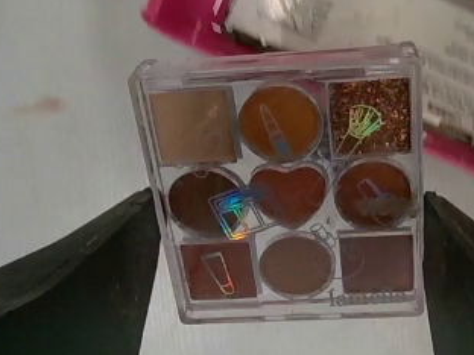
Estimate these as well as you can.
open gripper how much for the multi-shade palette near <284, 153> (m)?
roughly 0.062 m
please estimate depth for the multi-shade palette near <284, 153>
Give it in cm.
roughly 13.9 cm
